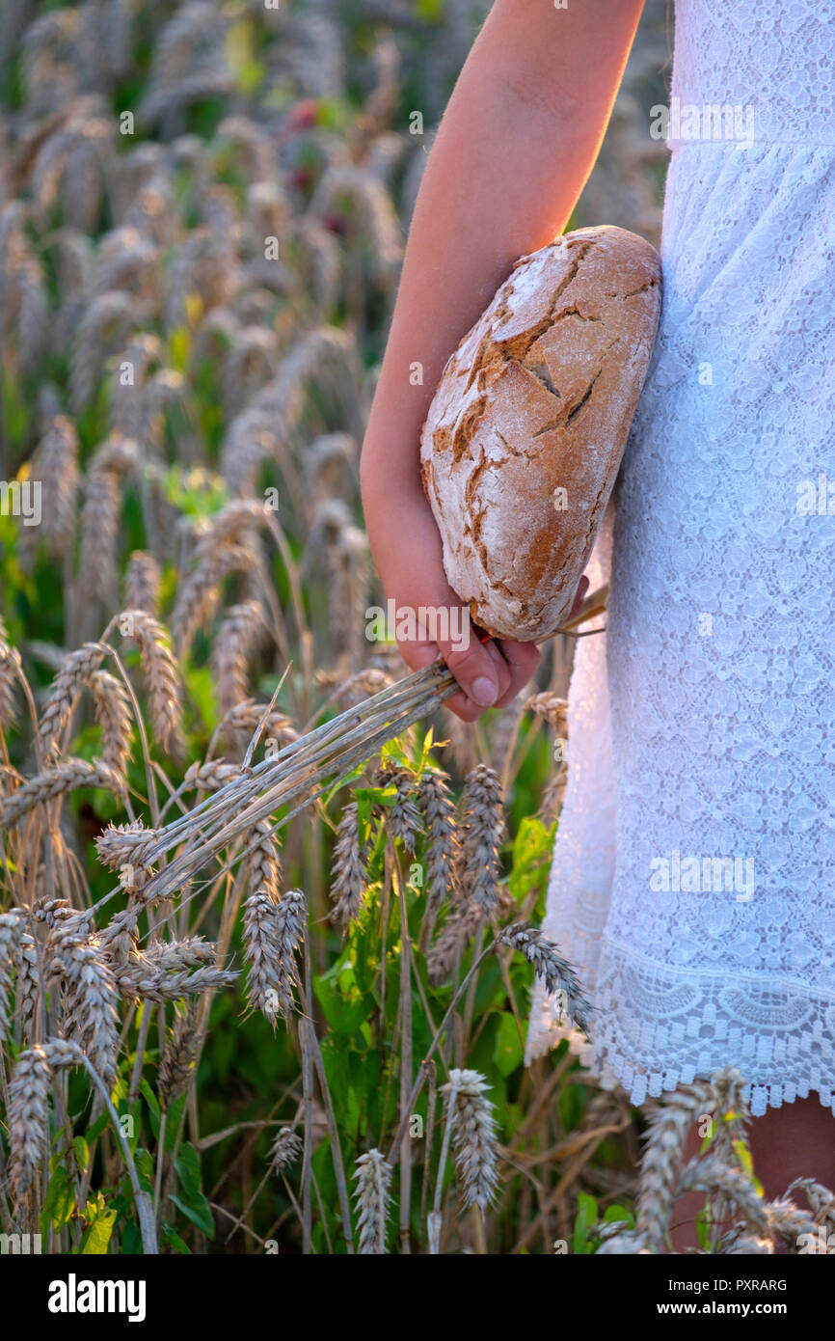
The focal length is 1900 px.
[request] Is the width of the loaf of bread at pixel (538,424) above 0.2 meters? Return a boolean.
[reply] False
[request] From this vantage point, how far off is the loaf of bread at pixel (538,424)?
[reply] 1.040 meters
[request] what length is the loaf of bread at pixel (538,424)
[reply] 0.230 meters
